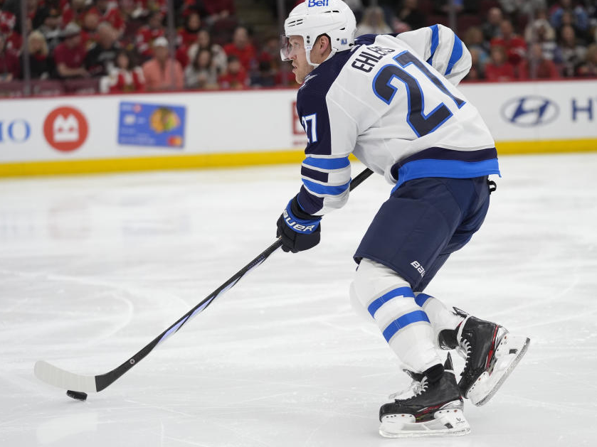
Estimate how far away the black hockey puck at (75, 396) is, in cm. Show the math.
Opposite edges: (66, 394), (87, 397)
True span ≈ 5.7 cm
Span in the image = √((87 - 66)² + (397 - 394)²) = 21 px
Focal length ≈ 1860 px
Depth = focal length · true span / span in the image = 1860 · 5.7 / 21 = 504.9 cm
